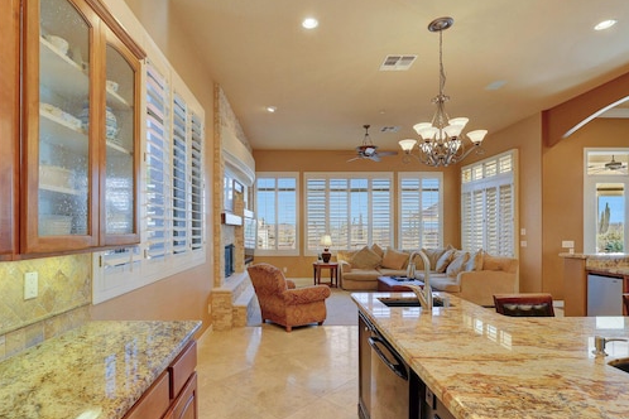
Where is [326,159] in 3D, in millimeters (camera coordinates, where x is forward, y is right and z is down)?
(8525, 270, -1216)

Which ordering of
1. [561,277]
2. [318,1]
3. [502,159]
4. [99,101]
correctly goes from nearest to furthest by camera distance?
[99,101] < [318,1] < [561,277] < [502,159]

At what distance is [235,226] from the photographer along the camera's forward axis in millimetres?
6107

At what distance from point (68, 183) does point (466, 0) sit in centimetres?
345

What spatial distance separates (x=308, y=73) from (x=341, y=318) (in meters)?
3.48

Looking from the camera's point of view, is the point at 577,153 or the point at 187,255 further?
the point at 577,153

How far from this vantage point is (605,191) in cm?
630

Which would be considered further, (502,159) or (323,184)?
(323,184)

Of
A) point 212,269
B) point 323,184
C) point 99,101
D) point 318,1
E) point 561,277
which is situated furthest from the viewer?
point 323,184

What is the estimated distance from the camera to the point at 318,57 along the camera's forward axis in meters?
4.07

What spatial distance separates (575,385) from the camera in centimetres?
95

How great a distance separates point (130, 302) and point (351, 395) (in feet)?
6.07

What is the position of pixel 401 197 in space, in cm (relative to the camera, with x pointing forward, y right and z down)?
(862, 214, -27)

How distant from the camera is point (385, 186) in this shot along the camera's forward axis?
8599mm

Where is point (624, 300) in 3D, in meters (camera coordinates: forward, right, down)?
(2.30, 2.03, 0.61)

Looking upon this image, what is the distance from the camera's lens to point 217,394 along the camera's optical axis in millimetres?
2610

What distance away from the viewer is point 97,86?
1.33 metres

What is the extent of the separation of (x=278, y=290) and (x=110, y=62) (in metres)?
3.33

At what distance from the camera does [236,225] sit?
5.59m

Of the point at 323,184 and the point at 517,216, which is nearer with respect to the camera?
the point at 517,216

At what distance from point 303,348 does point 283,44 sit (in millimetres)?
3375

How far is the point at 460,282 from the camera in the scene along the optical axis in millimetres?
5791

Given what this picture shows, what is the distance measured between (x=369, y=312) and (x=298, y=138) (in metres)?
6.11
